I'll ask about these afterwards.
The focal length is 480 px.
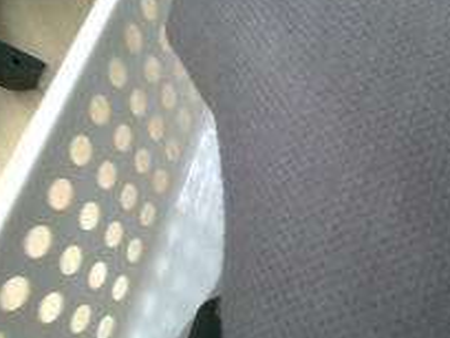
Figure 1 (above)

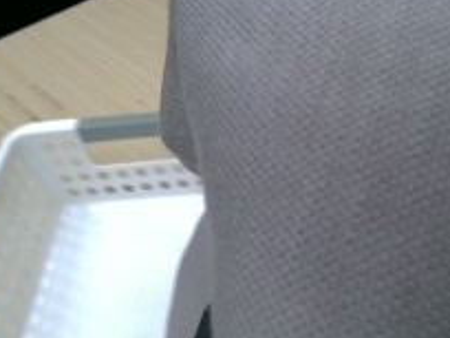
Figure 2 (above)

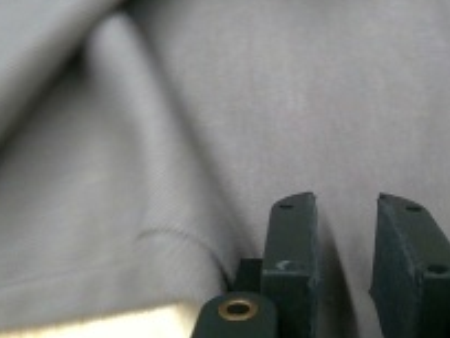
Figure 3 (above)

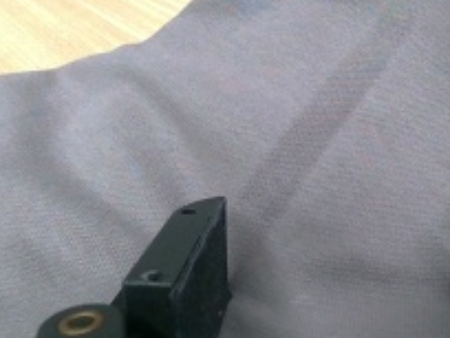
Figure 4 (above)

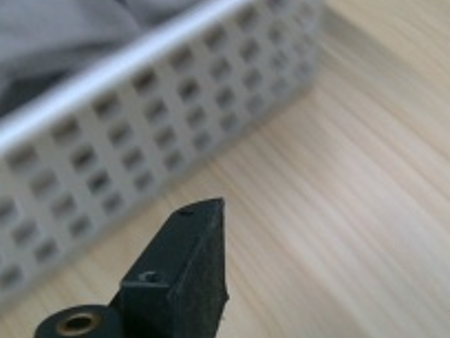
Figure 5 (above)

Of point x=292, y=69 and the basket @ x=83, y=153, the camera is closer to the basket @ x=83, y=153.
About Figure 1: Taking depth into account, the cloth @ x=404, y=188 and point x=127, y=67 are 13 centimeters apart.
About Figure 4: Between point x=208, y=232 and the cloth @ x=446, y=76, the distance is 10 centimeters.
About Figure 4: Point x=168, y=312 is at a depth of 7 centimeters.
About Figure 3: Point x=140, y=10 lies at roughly 16 centimeters from the camera.
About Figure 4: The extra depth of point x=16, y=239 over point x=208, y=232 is 5 centimeters.
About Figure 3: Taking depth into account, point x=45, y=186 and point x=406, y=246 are 8 centimeters apart.
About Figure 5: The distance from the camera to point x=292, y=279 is 18 centimeters.
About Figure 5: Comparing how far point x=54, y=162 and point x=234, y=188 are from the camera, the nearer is point x=54, y=162.
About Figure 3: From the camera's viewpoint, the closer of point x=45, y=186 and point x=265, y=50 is point x=45, y=186.
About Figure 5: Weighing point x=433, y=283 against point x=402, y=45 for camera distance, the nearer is point x=433, y=283.
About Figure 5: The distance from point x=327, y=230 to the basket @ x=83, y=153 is 9 centimeters.
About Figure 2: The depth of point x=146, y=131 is 36 centimeters.
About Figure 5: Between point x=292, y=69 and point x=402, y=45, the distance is 7 centimeters.
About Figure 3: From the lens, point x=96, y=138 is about 13 centimeters away.
